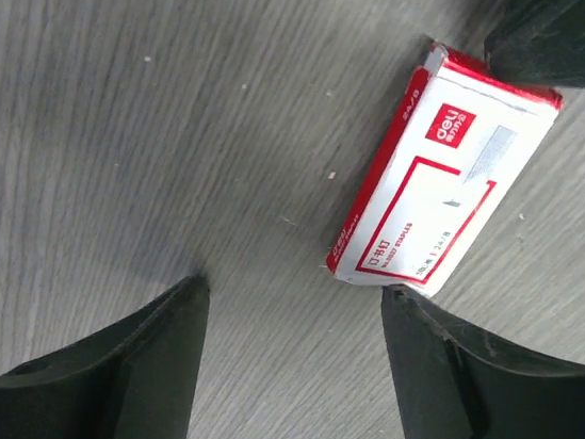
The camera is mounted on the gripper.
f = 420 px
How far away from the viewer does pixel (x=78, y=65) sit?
112 mm

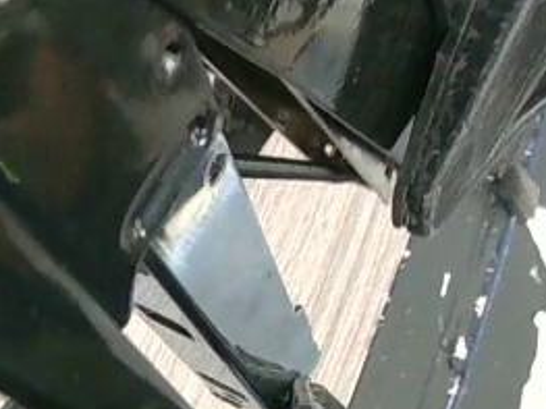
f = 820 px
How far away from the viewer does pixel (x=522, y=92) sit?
132 mm

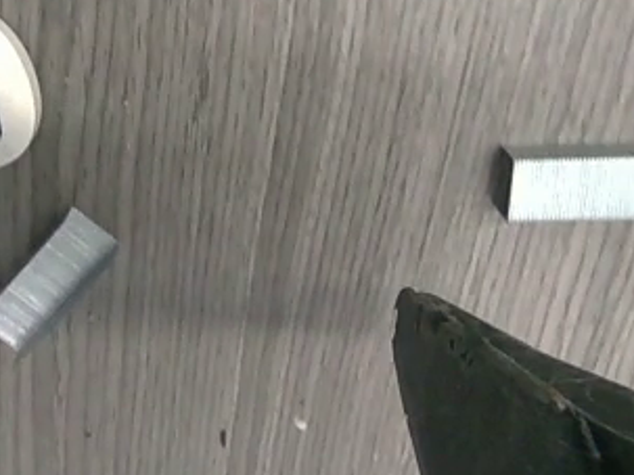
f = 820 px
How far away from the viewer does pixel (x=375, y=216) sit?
163 mm

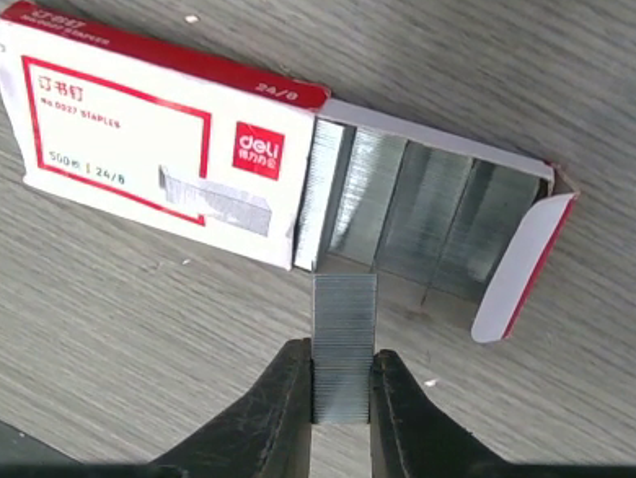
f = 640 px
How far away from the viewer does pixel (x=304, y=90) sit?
125 mm

